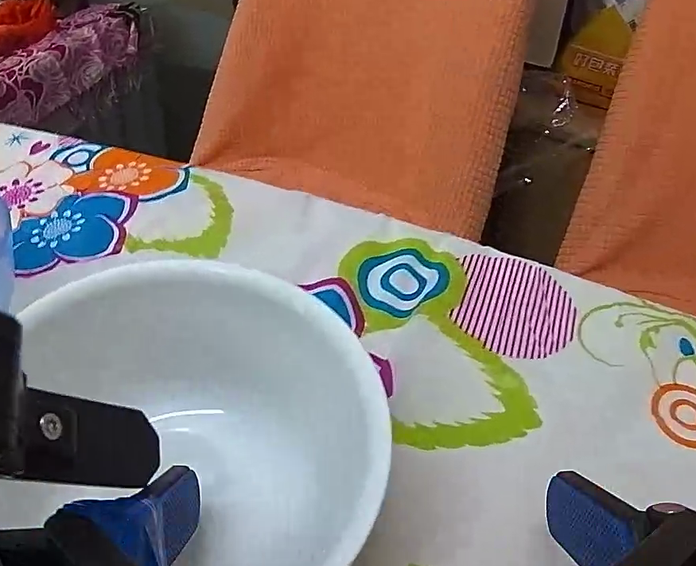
### Measure how far the spot at x=130, y=294 and the spot at x=167, y=125 are from each other. In metres, please. Tell me briefly.
Roughly 1.541 metres.

### what depth is the spot at x=183, y=23 at
In metres, please. Answer in a sentence.
Its depth is about 1.386 metres.

### Please report the distance between the lens and the spot at x=481, y=40. In metres, please. Answer in a sentence.
It's roughly 0.569 metres from the lens.

### What is the depth value of the spot at x=454, y=454 in metres? Tell me briefly.
Close to 0.185 metres.

### Quick one: depth of the spot at x=462, y=103 in metres? Tell me briefly.
0.598 metres from the camera.

### Quick one: depth of the spot at x=167, y=125 in metres? Tell me briefly.
Around 1.577 metres.

### please estimate depth for the spot at x=130, y=294
In metres, please. Tell me briefly.
Maybe 0.170 metres.

